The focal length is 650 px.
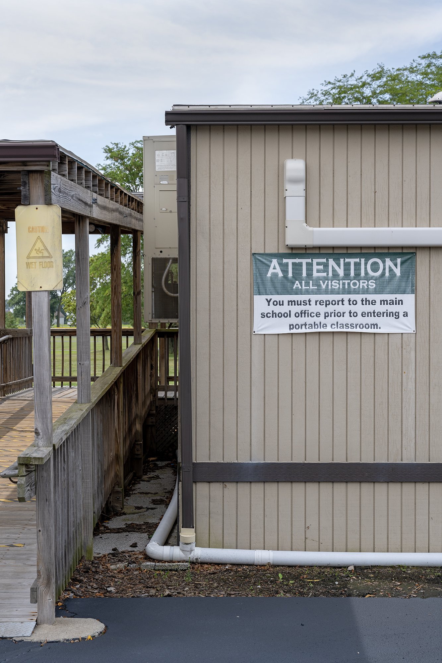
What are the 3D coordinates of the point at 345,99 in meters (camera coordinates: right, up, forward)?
(3.98, 7.45, 20.69)

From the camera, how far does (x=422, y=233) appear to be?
471 centimetres

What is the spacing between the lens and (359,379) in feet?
15.7

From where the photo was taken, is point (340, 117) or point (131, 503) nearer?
point (340, 117)

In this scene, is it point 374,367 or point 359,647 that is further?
point 374,367

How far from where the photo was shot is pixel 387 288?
15.7 ft

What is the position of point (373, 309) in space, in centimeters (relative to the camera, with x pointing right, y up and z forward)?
(113, 17, 478)

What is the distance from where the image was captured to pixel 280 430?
480 centimetres

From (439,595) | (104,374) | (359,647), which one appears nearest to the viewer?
(359,647)

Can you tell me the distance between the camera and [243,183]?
186 inches

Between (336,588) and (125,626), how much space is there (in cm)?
143

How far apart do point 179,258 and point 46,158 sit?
1274 mm

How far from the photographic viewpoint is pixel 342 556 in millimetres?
4707

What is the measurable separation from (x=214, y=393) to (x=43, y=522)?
1.55m

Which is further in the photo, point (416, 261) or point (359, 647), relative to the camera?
point (416, 261)

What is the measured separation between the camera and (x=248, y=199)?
473 cm

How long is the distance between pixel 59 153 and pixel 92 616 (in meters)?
2.87

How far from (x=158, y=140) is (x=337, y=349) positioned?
3344 millimetres

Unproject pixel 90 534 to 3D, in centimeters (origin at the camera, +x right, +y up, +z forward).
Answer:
(-101, -156, 496)

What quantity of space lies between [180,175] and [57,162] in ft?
3.36

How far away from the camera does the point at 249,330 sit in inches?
188

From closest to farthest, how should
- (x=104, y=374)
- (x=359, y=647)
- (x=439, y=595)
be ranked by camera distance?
(x=359, y=647), (x=439, y=595), (x=104, y=374)

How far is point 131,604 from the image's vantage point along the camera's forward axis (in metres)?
4.11
